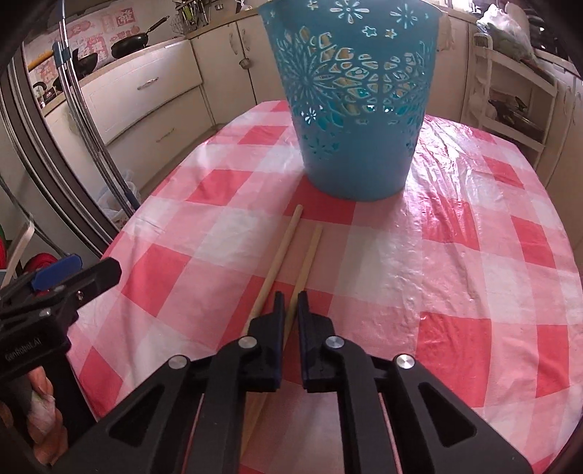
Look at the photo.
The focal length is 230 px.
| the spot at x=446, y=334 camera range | 99 millimeters. |
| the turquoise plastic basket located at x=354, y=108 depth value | 115 millimeters. |
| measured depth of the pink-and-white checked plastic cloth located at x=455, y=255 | 131 millimeters. |
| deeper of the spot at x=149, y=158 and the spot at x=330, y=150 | The spot at x=149, y=158. |
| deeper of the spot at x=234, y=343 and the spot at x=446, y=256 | The spot at x=446, y=256. |
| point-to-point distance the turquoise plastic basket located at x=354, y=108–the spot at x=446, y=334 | 144 millimeters. |
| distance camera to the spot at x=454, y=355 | 89 millimeters. |
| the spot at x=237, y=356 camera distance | 69 millimeters. |
